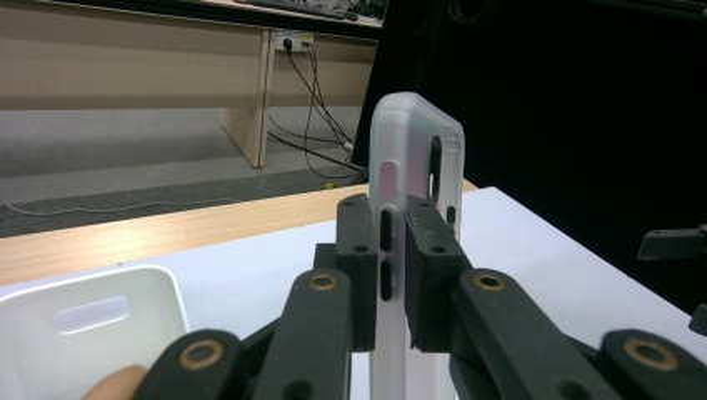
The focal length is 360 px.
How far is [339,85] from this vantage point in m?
1.815

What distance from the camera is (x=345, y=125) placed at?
2095 millimetres

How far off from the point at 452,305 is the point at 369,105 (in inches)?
59.41

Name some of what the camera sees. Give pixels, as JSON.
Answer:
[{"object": "phone case", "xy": [416, 167]}]

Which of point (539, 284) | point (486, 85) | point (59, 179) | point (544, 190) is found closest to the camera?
point (539, 284)

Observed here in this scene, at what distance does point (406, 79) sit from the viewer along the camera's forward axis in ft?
4.768

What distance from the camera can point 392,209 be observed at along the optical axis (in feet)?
0.342

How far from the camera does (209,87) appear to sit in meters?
1.534

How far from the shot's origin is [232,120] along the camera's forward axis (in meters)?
2.020

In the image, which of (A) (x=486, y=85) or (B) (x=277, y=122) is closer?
(A) (x=486, y=85)

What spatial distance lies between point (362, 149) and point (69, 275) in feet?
4.646

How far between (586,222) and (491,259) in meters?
0.737

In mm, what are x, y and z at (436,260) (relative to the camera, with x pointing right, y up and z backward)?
(18, -13, -77)

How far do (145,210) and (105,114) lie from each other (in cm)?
99.1

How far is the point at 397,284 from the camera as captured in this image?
4.09 inches

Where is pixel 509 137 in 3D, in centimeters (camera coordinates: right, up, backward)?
(52.2, 20.8, -119.9)

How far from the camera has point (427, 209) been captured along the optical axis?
0.100 m

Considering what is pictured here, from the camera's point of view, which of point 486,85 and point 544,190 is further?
point 486,85
